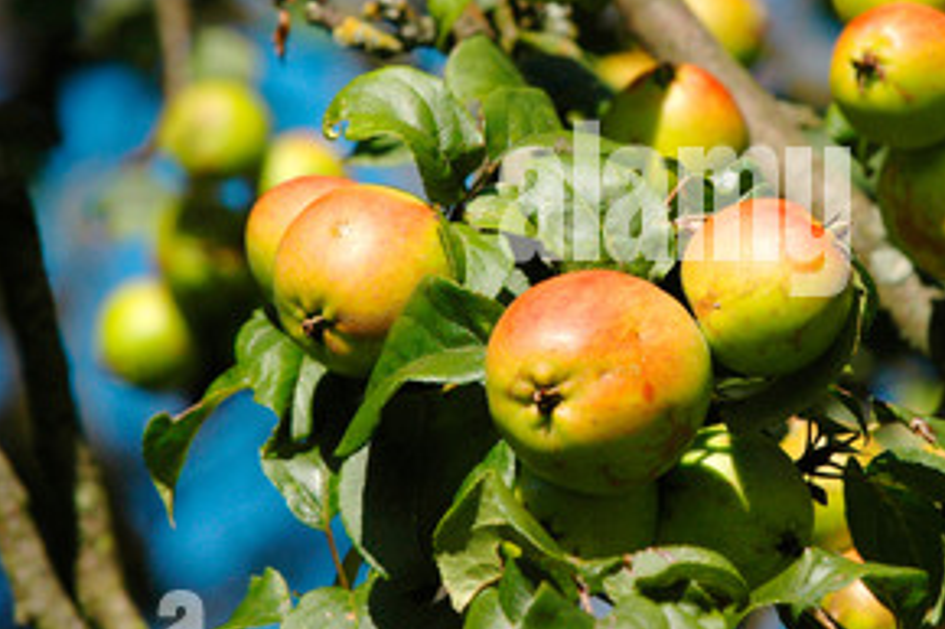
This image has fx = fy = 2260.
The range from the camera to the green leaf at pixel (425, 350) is forty-eight centimetres.
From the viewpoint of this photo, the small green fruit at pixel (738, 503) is fifty centimetres away.
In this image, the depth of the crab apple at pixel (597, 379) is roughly forty-seven centimetres.
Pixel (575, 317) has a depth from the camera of forty-seven centimetres.
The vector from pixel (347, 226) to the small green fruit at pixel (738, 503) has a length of eleven centimetres.
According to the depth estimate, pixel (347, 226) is forty-nine centimetres from the camera.
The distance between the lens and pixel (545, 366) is forty-six centimetres.
